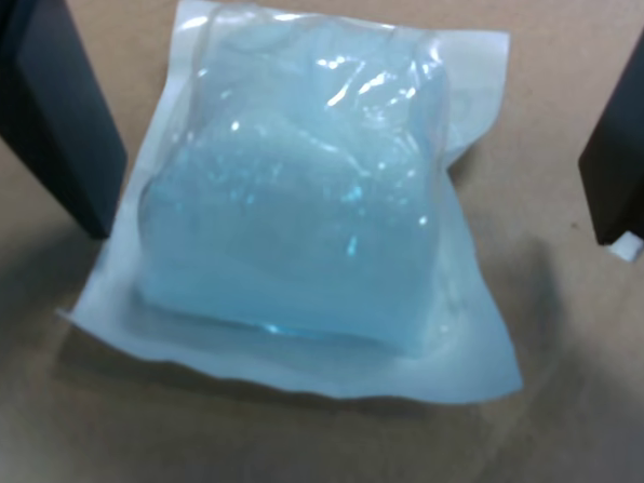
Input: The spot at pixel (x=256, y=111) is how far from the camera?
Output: 9.6 cm.
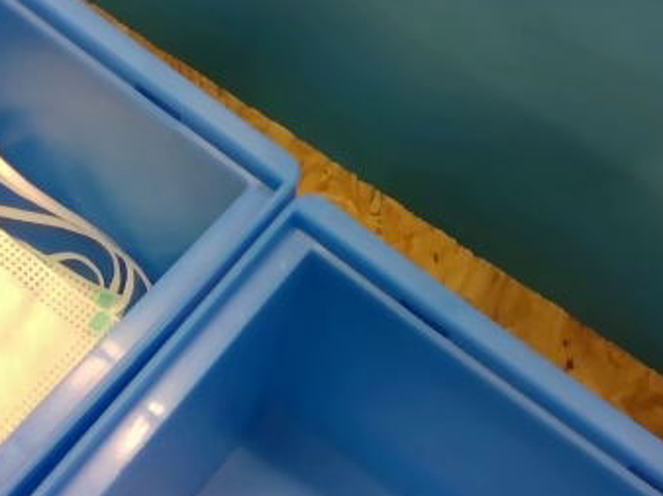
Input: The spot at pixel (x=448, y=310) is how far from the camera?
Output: 28.5 cm.
